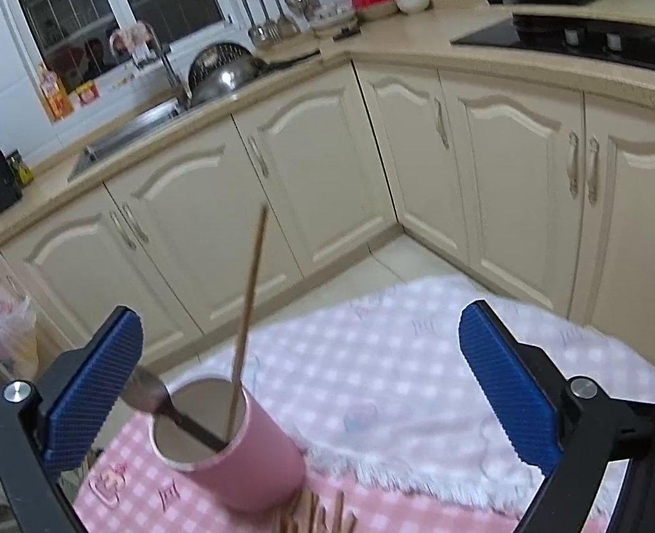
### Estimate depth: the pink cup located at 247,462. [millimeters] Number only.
239

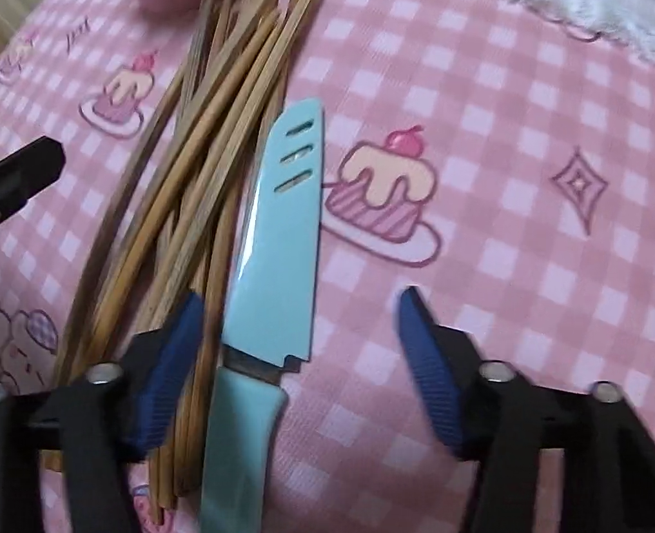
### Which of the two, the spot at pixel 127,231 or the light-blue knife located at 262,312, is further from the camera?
spot at pixel 127,231

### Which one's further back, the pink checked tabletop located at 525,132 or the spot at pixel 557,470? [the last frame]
pink checked tabletop located at 525,132

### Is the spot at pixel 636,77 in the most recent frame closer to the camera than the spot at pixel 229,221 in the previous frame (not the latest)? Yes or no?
yes

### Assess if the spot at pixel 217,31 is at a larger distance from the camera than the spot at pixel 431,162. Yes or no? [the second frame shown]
yes

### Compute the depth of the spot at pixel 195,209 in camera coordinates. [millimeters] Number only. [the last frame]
143

